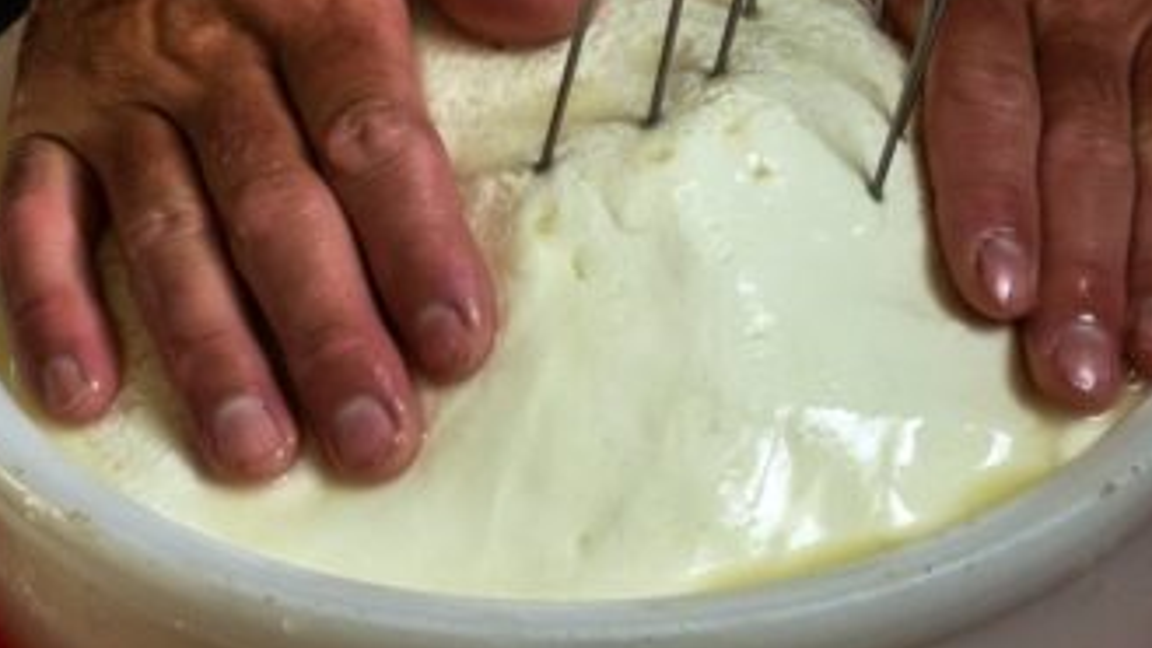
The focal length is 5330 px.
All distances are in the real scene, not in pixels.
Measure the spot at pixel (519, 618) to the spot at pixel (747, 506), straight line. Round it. Around 2 inches
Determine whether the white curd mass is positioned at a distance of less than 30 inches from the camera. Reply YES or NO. NO
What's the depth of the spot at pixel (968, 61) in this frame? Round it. Around 47 inches
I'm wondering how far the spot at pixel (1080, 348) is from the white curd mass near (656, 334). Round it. Around 4 inches
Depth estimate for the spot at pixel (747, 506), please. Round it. Around 43 inches
